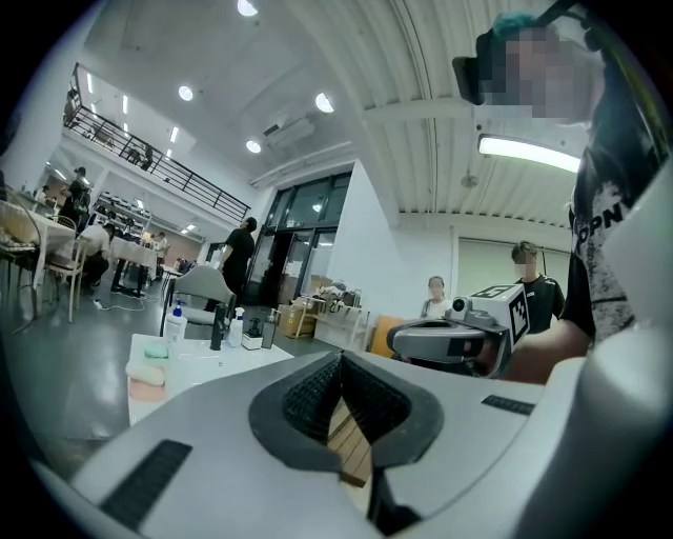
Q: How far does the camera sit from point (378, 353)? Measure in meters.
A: 2.248 m
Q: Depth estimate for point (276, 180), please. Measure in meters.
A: 5.360 m
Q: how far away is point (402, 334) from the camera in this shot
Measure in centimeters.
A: 14.3 cm
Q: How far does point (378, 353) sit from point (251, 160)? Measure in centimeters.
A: 719.7 cm
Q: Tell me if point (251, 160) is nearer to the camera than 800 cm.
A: Yes
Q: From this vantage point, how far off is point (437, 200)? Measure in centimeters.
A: 215.2 cm
